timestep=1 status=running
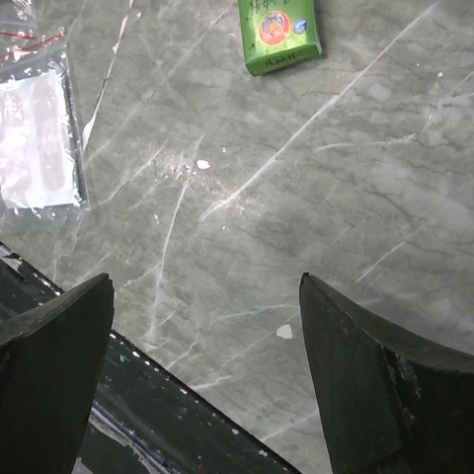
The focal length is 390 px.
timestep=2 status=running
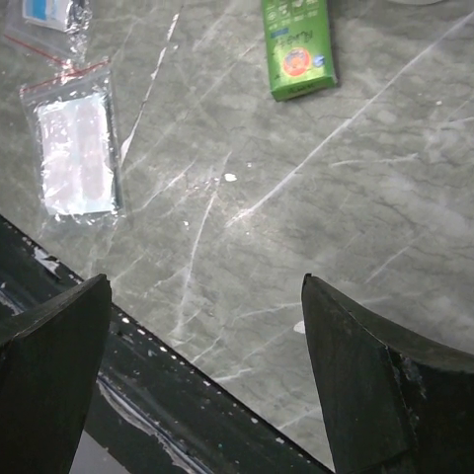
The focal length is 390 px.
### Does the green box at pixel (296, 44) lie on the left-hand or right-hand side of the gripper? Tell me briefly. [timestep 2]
Right for the green box at pixel (296, 44).

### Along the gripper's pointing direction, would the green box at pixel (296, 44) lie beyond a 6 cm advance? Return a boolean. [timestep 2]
True

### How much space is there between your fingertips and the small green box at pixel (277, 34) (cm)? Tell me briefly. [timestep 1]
Around 12.0 cm, I'd say.

